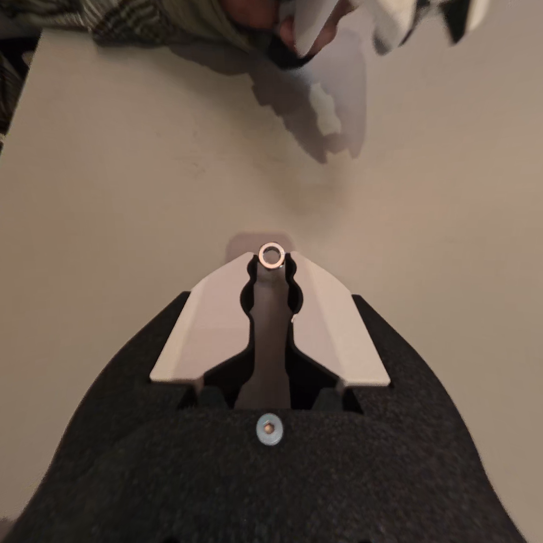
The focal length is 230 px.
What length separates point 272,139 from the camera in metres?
0.187

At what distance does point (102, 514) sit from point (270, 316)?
123 mm

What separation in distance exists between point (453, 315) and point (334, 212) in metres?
0.109

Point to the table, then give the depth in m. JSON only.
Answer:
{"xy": [118, 176], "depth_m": 0.181}

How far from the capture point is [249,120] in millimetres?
191

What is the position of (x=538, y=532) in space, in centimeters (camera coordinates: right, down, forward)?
(15.2, 14.9, 13.0)

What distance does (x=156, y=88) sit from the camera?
0.652 feet

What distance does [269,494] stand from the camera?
1.60 inches

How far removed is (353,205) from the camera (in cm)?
17.5

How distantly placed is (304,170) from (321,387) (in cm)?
16.2

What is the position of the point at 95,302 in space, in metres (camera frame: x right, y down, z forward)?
(-0.124, 0.022, 0.161)

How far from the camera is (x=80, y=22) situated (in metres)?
0.205

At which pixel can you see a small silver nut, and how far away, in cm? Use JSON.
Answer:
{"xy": [271, 255], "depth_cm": 15.9}

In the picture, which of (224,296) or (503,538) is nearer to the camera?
(503,538)

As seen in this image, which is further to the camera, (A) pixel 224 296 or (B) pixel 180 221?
(B) pixel 180 221

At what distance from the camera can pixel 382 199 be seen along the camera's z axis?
0.574ft

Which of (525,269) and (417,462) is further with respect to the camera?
(525,269)

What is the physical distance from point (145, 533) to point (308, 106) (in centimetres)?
24.5

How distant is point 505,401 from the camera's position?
0.474ft
